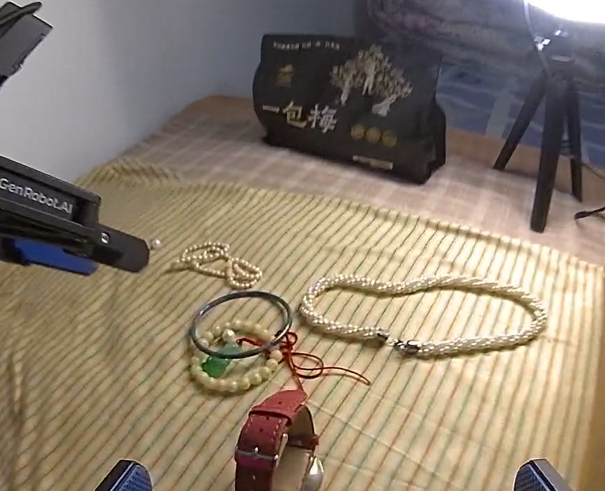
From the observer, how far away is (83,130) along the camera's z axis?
20.46 inches

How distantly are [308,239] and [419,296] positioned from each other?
108mm

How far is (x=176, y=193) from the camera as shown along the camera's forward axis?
1.460ft

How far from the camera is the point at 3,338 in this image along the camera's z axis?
0.30m

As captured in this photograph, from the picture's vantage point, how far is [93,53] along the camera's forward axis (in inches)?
19.48

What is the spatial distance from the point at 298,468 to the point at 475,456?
95 millimetres

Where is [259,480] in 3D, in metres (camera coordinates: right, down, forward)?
(-0.019, 0.094, 0.157)

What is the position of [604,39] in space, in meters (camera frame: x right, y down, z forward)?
(0.707, -0.560, 0.791)

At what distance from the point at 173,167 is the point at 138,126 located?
15.0 centimetres

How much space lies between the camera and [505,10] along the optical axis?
2.967 feet

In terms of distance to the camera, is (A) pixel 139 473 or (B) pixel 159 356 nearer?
(A) pixel 139 473

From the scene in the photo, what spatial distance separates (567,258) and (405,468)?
0.24m

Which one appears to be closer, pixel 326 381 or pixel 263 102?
pixel 326 381

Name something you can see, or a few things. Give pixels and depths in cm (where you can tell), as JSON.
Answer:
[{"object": "black tripod", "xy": [553, 151], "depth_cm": 36.3}, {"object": "black printed gift bag", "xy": [353, 109], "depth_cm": 45.3}, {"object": "twisted multi-strand white pearl necklace", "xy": [427, 312]}, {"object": "red leather-strap watch", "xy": [275, 457], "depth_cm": 15.7}]

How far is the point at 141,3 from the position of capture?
1.743 feet

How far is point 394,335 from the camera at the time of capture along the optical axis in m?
0.27

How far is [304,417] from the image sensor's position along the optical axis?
19.2cm

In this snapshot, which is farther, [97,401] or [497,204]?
[497,204]
